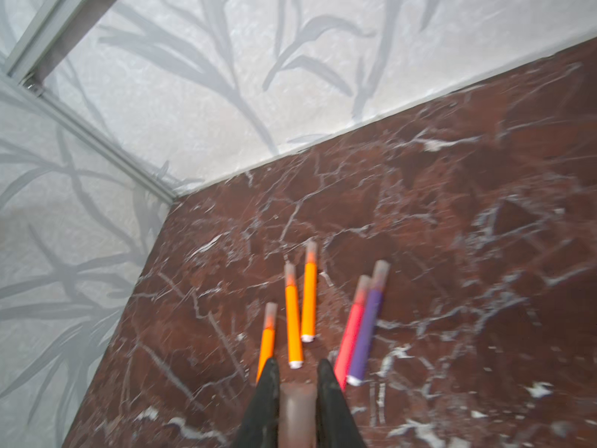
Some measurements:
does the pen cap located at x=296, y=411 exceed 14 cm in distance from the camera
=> No.
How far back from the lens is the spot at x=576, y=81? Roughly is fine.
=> About 33 cm.
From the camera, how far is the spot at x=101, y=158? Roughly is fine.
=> About 64 cm.
